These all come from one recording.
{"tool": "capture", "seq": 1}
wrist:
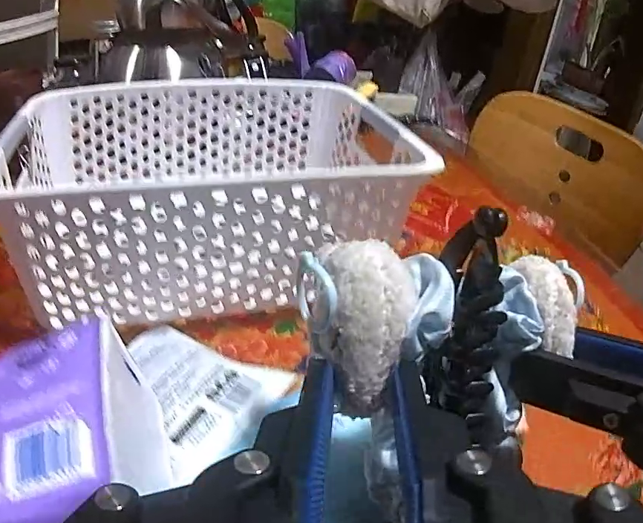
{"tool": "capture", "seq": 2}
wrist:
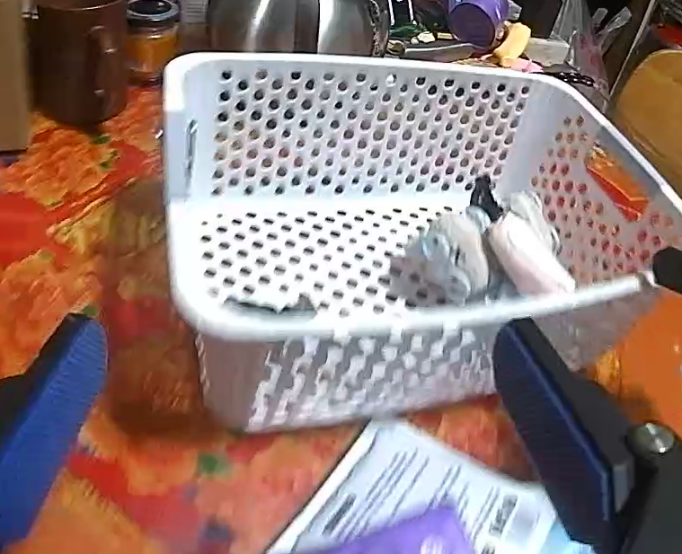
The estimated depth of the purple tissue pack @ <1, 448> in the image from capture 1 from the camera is twelve centimetres.
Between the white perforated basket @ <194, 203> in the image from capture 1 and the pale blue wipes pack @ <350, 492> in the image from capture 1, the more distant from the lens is the white perforated basket.
